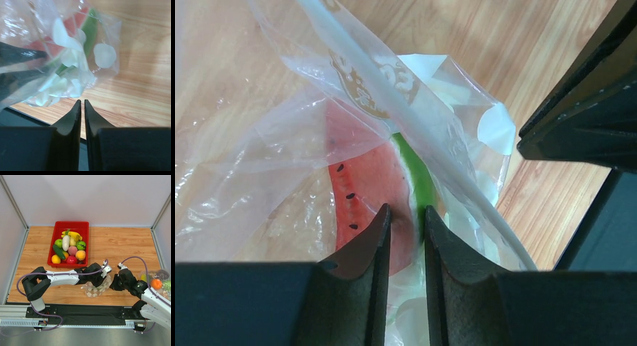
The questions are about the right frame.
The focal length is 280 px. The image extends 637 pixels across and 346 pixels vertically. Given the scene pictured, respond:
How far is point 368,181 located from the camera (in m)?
0.16

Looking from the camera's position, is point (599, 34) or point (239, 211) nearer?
point (599, 34)

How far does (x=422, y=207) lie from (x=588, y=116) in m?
0.08

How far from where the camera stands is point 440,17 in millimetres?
182

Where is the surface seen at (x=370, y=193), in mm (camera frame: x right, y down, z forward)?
(-22, 10, 159)

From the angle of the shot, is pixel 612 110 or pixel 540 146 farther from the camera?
pixel 540 146

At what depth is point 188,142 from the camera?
0.547ft

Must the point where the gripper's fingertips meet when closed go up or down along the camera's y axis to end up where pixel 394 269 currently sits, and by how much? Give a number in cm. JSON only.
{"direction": "down", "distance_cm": 2.9}

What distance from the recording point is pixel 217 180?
0.561ft

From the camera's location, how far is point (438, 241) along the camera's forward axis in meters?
0.10

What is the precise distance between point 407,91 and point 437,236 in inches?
4.17

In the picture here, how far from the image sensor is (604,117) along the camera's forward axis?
86 mm

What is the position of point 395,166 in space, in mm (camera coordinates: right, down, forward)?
(-8, -4, 142)

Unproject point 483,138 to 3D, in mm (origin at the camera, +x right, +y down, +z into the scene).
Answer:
(49, -25, 192)

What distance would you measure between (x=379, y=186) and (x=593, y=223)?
0.571 ft

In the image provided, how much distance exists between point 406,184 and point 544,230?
13.3 centimetres

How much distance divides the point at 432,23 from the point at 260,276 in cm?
18.8

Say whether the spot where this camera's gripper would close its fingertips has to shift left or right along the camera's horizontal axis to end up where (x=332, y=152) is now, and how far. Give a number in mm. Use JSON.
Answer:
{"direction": "left", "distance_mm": 47}

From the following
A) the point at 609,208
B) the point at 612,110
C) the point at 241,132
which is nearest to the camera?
the point at 612,110

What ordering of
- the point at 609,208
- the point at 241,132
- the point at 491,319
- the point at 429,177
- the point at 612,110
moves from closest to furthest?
the point at 491,319
the point at 612,110
the point at 429,177
the point at 241,132
the point at 609,208

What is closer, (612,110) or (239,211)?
(612,110)

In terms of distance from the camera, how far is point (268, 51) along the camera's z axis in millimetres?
168

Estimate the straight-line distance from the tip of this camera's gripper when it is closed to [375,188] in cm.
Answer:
2.4

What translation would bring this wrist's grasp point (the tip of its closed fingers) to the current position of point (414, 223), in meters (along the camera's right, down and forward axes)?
(0.003, 0.003, -0.012)

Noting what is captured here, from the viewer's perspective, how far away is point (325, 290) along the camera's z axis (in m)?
0.04

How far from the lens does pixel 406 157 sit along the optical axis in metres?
0.14

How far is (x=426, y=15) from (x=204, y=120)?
15.1cm
